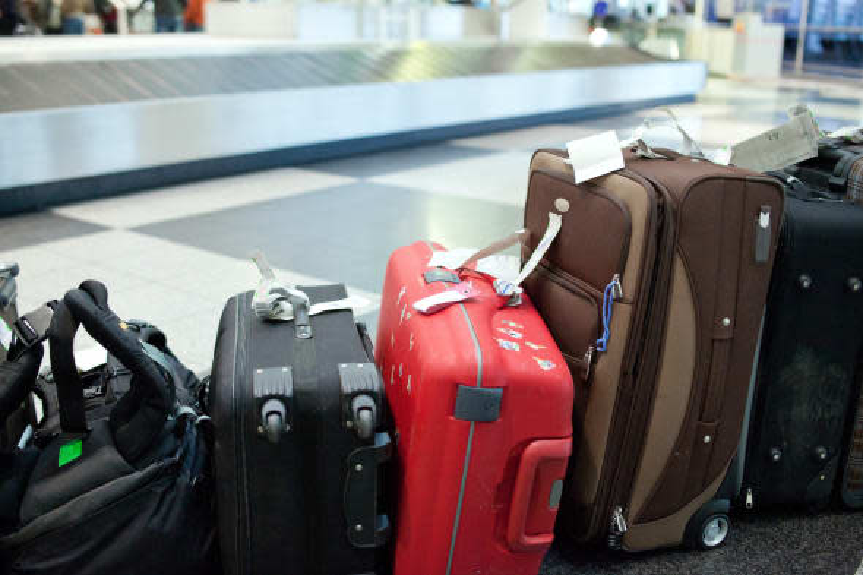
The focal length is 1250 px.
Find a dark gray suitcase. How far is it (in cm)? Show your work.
Position in the image: (297, 441)
Endpoints: (303, 288), (309, 572)
Apparent span = sqrt((309 - 303)**2 + (572 - 288)**2) = 284 px
Actual span ~ 46.7 cm
Distance from the camera = focal length * actual span / apparent span = 1250 * 46.7 / 284 = 205.5 cm
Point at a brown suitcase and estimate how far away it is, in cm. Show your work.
Position in the image: (654, 337)
Endpoints: (651, 547), (660, 149)
Apparent span = sqrt((660 - 651)**2 + (547 - 149)**2) = 398 px
Actual span ~ 70.4 cm
Distance from the camera = focal length * actual span / apparent span = 1250 * 70.4 / 398 = 221.1 cm
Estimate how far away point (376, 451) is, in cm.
204.1
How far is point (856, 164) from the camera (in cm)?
239.9
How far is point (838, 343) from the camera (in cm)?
237.5
